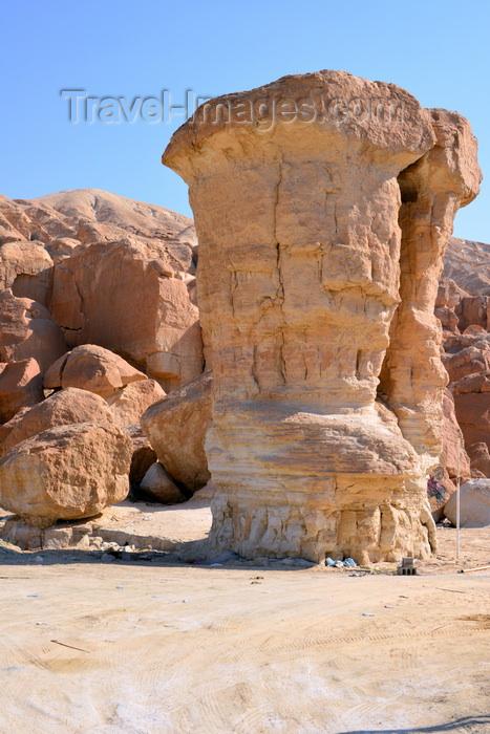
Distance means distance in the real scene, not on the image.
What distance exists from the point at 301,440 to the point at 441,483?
28.0ft

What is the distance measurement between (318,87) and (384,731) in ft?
24.2

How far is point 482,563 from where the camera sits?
10117 mm

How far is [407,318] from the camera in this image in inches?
441

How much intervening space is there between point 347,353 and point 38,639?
5420 mm

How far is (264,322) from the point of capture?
30.8ft

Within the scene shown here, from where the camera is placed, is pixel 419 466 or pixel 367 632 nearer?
pixel 367 632

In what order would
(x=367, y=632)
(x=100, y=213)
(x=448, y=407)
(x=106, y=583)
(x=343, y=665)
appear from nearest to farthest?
1. (x=343, y=665)
2. (x=367, y=632)
3. (x=106, y=583)
4. (x=448, y=407)
5. (x=100, y=213)

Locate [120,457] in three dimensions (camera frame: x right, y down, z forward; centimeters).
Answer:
(-189, 137, 1212)

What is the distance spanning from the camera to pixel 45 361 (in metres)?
21.1

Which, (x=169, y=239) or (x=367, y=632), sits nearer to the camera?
(x=367, y=632)

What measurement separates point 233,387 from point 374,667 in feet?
17.4

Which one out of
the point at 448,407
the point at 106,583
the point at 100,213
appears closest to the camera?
the point at 106,583

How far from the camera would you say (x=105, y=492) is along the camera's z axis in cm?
1191

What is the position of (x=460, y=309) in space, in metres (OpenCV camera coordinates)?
(10.04, -2.67, 37.38)

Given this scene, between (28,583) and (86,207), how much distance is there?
192 ft

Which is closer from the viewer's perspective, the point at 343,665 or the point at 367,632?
the point at 343,665

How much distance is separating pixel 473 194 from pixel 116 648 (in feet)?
29.7

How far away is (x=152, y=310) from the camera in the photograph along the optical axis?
2075 cm

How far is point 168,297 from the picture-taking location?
21.1 metres

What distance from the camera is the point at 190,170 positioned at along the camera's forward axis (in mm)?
10156

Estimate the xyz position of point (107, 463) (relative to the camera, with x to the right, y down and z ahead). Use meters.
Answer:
(-2.05, 1.44, 11.92)

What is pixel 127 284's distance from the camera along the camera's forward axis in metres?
21.5
